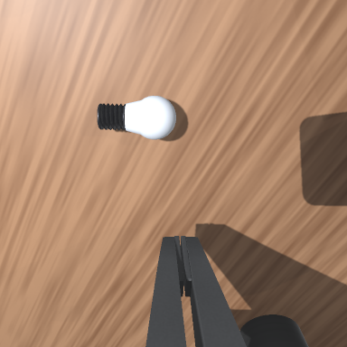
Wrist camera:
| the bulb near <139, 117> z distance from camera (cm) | 11.4 |
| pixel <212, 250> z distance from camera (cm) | 16.4 |
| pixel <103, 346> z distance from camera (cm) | 19.9 |
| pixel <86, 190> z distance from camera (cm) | 14.7 |
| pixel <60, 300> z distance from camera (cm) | 18.0 |
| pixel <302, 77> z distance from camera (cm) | 12.6 |
